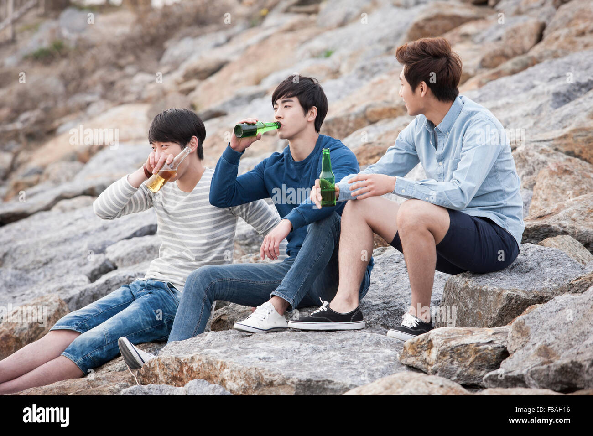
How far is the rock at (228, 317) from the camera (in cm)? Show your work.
Edges: (210, 328), (252, 308)
Actual span ≈ 32.1 cm
Span in the image = √((252 - 210)² + (328 - 308)²) = 47 px
Focal length ≈ 580 px
Depth = focal length · actual span / span in the image = 580 · 32.1 / 47 = 396.1 cm
